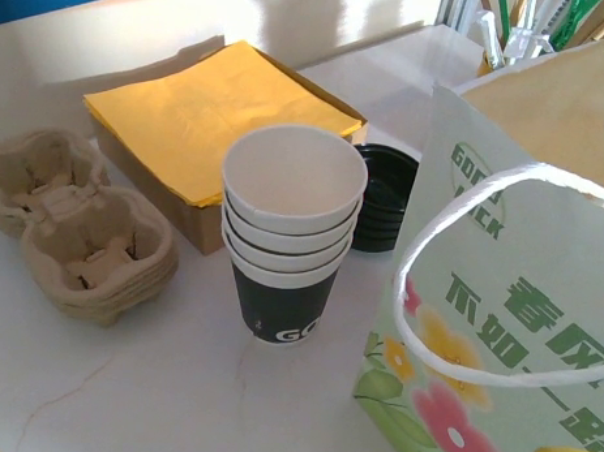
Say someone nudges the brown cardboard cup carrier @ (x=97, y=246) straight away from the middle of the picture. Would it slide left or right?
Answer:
left
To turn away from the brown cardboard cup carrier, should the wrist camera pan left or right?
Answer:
right
